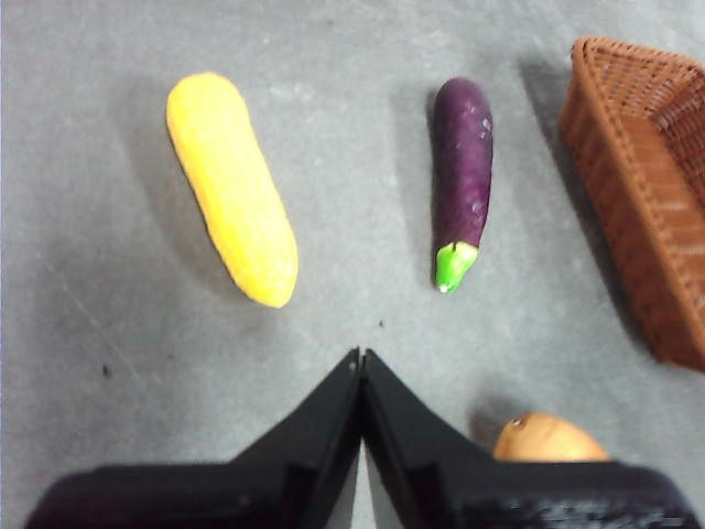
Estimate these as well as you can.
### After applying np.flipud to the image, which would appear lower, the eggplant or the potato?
the eggplant

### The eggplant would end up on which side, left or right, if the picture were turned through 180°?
left

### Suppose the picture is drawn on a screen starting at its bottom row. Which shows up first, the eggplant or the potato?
the potato

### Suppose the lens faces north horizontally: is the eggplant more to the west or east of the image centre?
east

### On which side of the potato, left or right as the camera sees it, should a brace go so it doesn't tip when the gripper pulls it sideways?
left

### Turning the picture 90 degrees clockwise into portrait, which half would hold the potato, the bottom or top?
bottom

